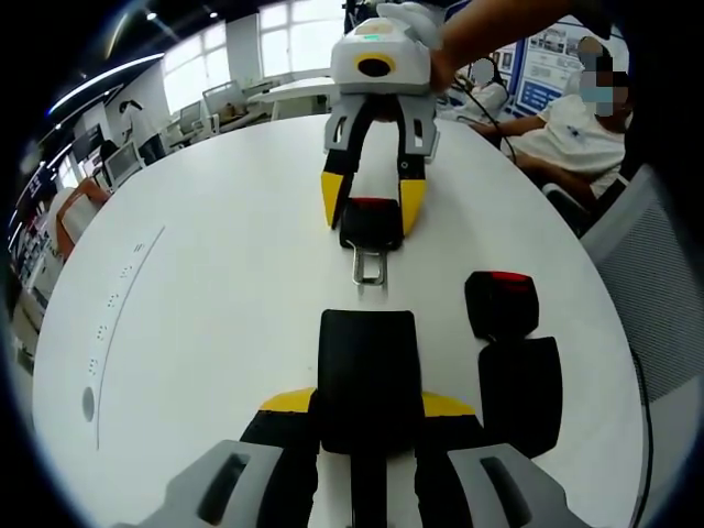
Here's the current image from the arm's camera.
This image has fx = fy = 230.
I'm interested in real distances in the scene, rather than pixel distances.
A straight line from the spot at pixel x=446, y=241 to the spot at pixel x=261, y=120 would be 96in long.
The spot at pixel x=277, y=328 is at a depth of 6in.
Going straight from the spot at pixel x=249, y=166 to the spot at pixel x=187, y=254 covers 7in.
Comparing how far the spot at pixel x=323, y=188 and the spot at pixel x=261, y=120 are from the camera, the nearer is the spot at pixel x=323, y=188.
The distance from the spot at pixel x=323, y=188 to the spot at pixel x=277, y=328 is 5in.
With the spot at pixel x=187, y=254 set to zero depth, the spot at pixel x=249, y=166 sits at 4in.
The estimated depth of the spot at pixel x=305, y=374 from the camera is 5in.
